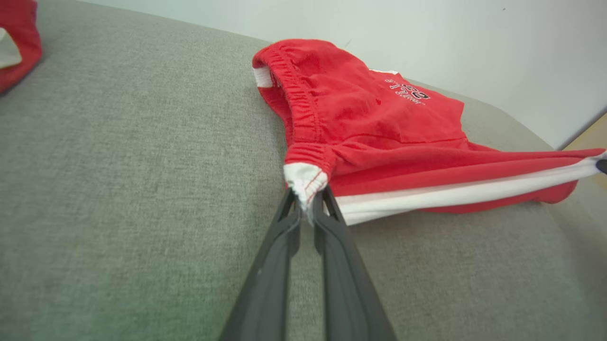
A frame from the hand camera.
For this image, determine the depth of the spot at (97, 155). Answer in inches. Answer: Roughly 4.9 in
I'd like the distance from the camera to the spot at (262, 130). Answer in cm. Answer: Roughly 17.5 cm
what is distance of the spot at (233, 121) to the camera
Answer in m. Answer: Roughly 0.173 m
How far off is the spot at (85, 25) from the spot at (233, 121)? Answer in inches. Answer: Roughly 7.6 in
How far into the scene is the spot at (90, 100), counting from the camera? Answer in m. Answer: Roughly 0.147 m
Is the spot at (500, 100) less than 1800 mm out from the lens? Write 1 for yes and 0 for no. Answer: 1
